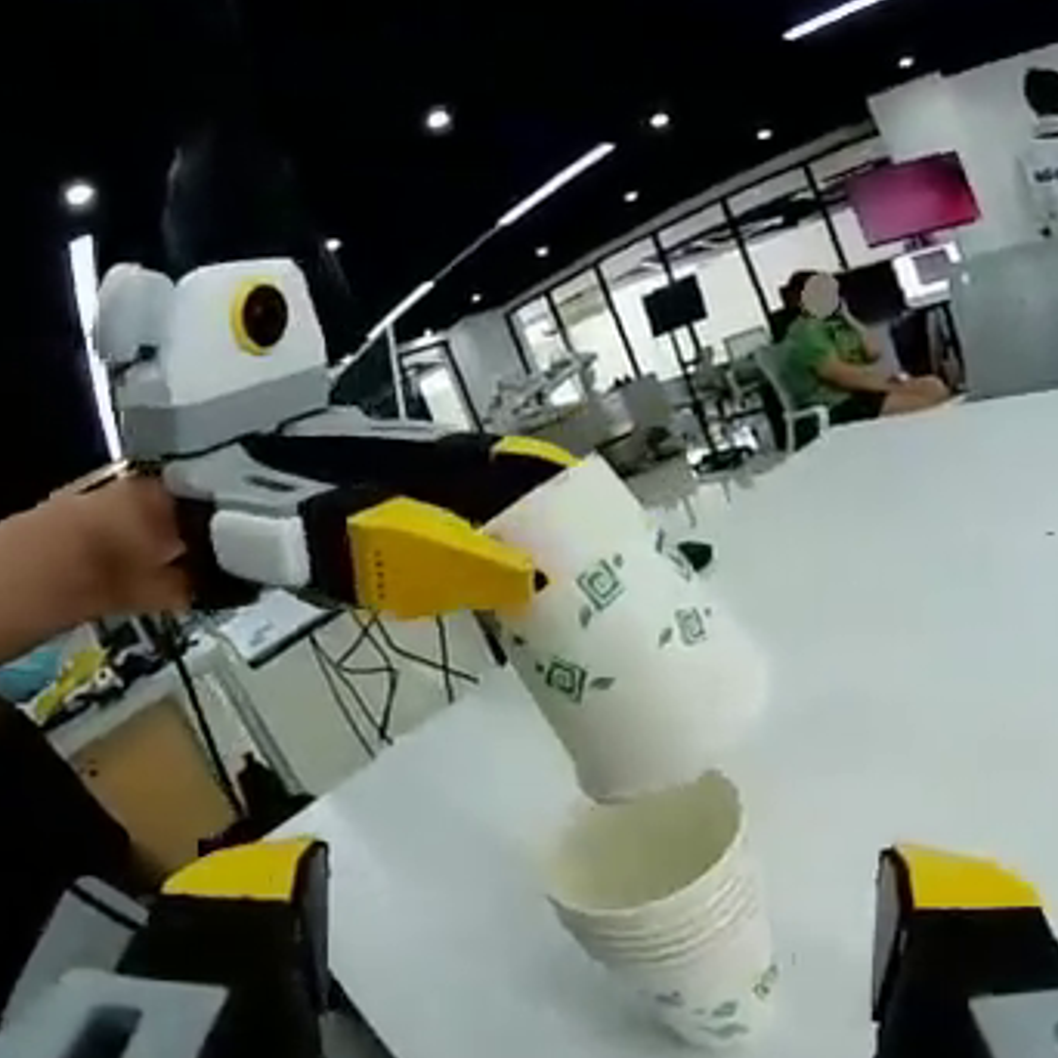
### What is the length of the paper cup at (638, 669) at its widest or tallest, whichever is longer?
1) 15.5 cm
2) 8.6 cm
2

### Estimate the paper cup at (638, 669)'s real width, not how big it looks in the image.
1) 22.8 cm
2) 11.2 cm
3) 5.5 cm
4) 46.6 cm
3

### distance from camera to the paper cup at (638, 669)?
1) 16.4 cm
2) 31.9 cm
1

